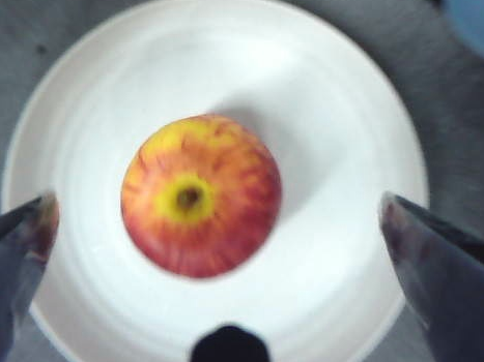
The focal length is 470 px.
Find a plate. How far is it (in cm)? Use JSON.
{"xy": [246, 57], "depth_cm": 24.2}
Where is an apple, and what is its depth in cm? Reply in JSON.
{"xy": [201, 193], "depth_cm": 17.7}
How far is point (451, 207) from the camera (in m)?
0.24
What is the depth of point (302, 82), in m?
0.24
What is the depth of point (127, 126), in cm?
24.7
